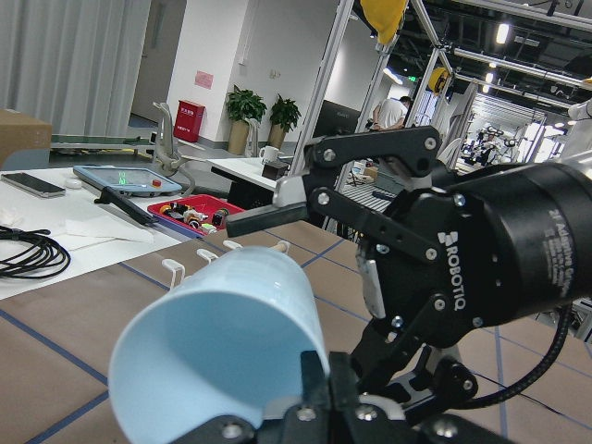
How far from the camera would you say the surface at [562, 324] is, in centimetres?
23.7 centimetres
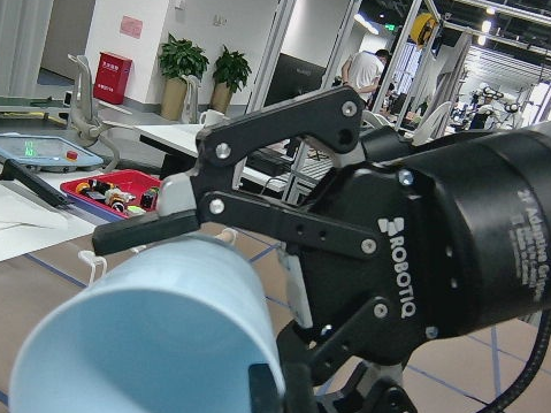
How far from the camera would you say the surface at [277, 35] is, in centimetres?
126.6 centimetres
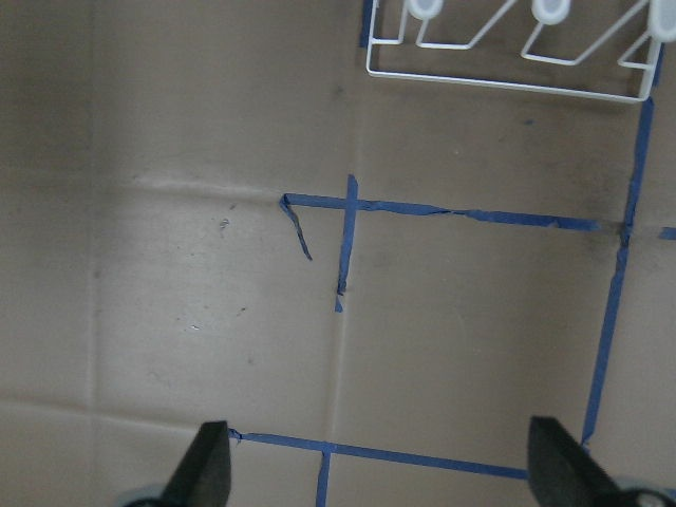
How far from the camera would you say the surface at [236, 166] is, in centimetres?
45.0 centimetres
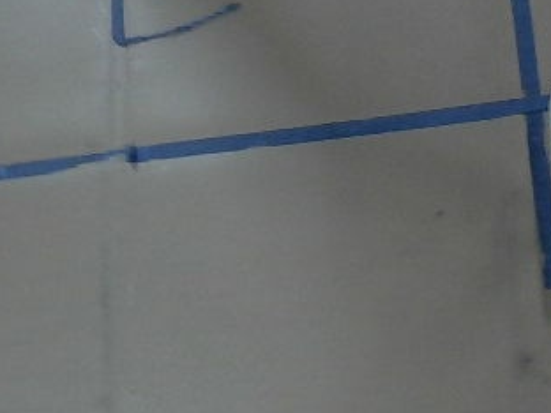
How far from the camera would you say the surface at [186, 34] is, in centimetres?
51.5 centimetres
